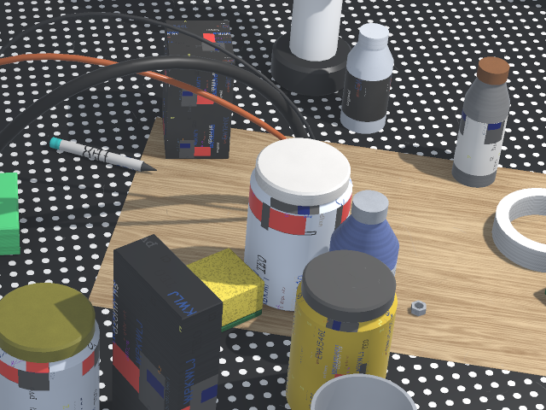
- What depth would a depth sensor at the camera report for the spot at (45, 3)? I need it in meters.
= 1.78
- Is the spot at (162, 309) located more distant from the camera compared to the jar near (293, 213)?
= nope
- In terms of distance to the camera, which is greater: the spot at (340, 216) or the spot at (323, 35)?
= spot at (323, 35)
- I want to know how far the nut near (418, 307) is from the camera. I need it in meters.
= 1.41
- Along the viewing direction, how far away is the spot at (452, 224)? I need it in meters.
= 1.51
- distance camera the spot at (202, 265)
I need it in meters.
= 1.37
